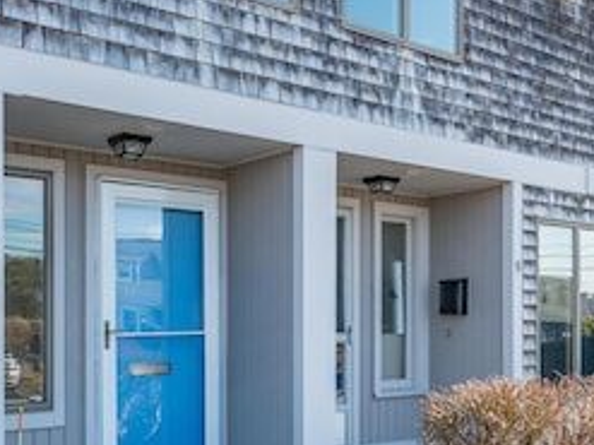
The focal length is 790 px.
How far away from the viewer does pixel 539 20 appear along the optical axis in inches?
288

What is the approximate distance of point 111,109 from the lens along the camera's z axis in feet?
15.1

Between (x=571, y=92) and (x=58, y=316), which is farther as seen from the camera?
(x=571, y=92)

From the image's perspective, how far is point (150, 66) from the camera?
4793 mm

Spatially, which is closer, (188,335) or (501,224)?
(188,335)

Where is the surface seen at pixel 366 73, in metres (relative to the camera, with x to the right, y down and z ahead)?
(0.50, -1.07, 5.95)

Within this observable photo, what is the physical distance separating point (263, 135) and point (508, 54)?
2811 millimetres

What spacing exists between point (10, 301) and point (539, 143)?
468cm

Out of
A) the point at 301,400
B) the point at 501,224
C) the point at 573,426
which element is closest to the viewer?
the point at 573,426

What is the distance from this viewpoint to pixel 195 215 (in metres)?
6.08

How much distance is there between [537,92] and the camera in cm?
722

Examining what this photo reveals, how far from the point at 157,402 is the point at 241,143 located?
199 cm

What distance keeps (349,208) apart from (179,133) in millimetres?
2334

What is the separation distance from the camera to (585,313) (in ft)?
24.7

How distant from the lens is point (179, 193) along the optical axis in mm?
5998

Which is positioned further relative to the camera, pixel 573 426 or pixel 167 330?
pixel 167 330

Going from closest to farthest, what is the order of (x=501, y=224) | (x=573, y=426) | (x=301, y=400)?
(x=573, y=426) < (x=301, y=400) < (x=501, y=224)

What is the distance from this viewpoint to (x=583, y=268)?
7.53m

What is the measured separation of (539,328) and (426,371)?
3.66 feet

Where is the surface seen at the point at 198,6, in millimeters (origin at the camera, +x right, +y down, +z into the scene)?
(-616, -1319, 5056)

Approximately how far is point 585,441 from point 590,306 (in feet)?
12.2

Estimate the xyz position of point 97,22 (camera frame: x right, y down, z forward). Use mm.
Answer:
(-1139, -1118, 4617)

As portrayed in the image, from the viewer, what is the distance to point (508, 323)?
6850 mm
